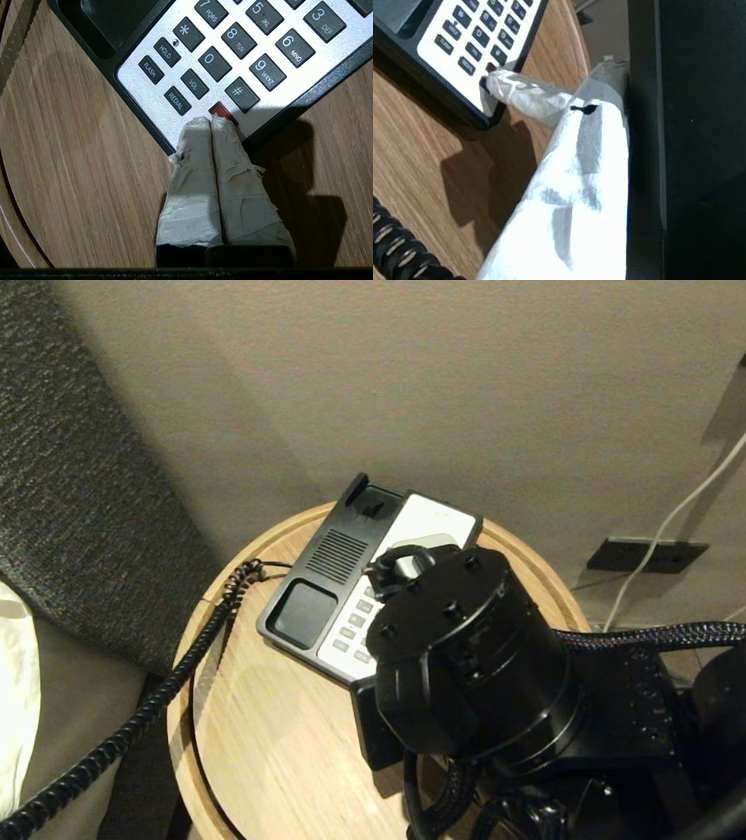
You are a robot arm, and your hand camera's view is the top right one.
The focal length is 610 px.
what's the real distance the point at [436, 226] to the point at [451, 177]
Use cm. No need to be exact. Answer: roughly 4 cm
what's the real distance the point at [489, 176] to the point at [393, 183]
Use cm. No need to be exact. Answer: roughly 9 cm
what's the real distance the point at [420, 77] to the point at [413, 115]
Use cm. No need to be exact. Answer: roughly 3 cm
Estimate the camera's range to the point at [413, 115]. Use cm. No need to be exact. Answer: It's about 43 cm away.
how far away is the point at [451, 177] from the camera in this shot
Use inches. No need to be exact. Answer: 18 in or so.
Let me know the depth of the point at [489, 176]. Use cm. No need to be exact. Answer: Looks like 48 cm.
